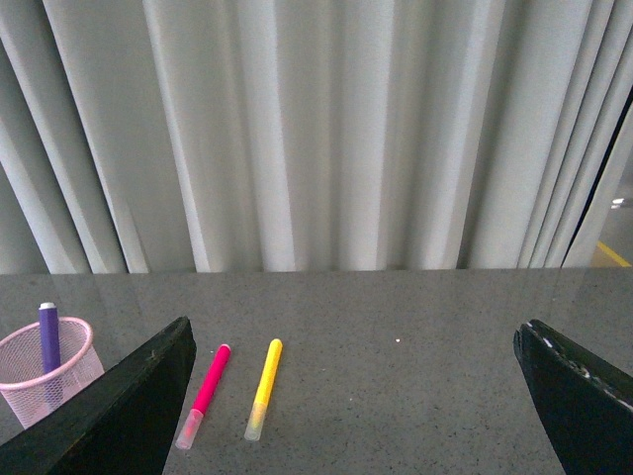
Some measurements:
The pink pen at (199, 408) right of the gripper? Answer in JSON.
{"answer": false}
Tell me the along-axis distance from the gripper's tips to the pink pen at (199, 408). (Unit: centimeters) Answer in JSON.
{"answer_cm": 19.0}
